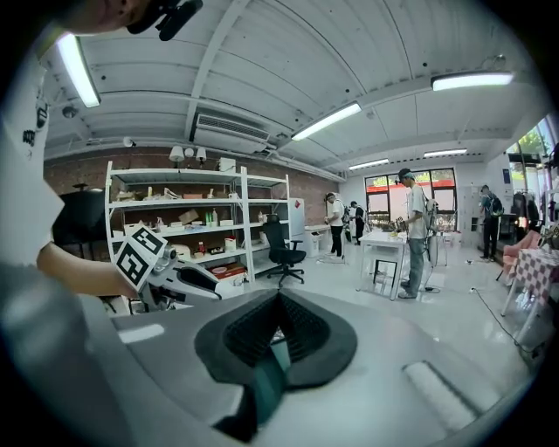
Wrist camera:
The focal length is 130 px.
Q: What depth would a depth sensor at the camera report for the surface at (352,272), in cm?
A: 221 cm
Q: How far off is the surface at (288,167) from whoever took this picture, in cm?
A: 331 cm
Q: distance camera the surface at (384,216)
(Unit: cm)
A: 427 cm
Q: Could you estimate how far the surface at (395,281) is from the camera, in cm?
A: 127 cm
Q: I'd like the distance from the camera to the surface at (369,206). (Unit: cm)
A: 469 cm
Q: how far the surface at (369,206) from the surface at (259,140)
(Unit: cm)
A: 477 cm
Q: Quick check: how far is the surface at (384,216) from the surface at (352,272), in cm?
A: 358 cm
Q: Would you say the surface at (259,140) sits under 400 cm away from the camera? Reply YES or NO.
A: YES
